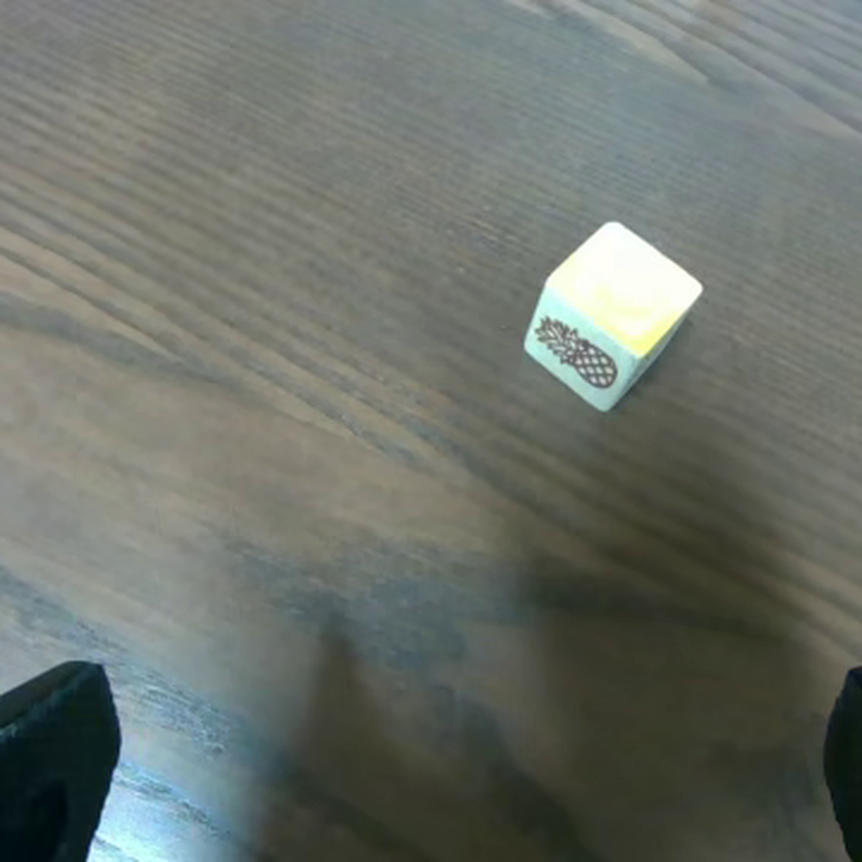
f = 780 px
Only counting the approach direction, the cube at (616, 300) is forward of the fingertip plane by 4.2 in.
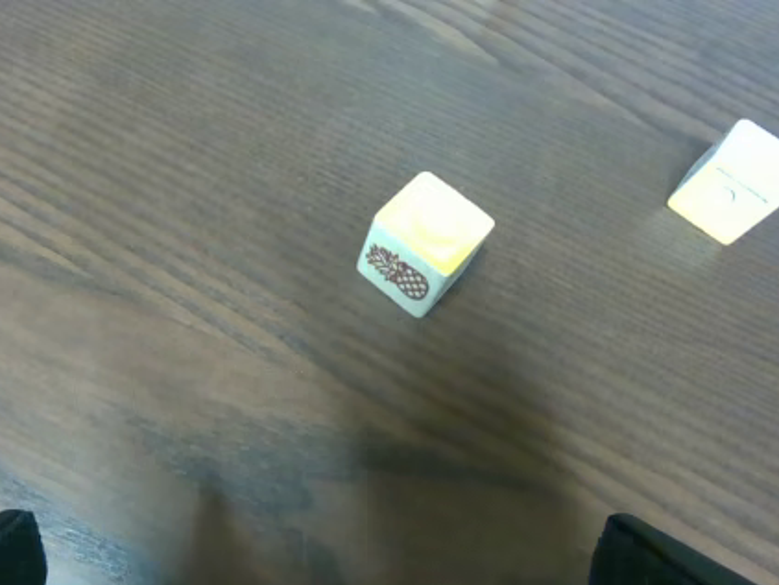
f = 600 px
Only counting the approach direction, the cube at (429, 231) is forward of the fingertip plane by 4.2 in.
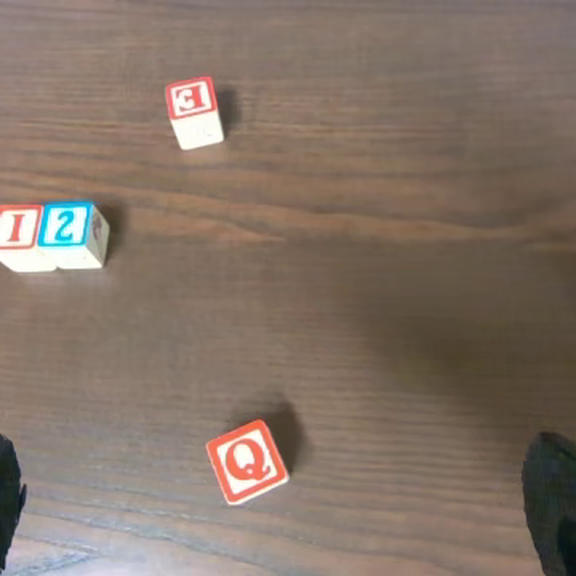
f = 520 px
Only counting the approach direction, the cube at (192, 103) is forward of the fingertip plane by 10.7 in.
